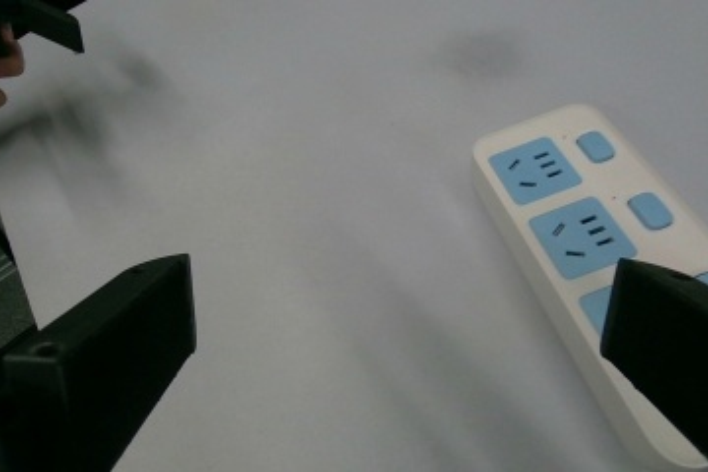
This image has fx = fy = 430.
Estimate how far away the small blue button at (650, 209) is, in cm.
18.7
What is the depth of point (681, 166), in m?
0.226
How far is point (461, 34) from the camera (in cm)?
31.6
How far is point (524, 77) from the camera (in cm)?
28.1
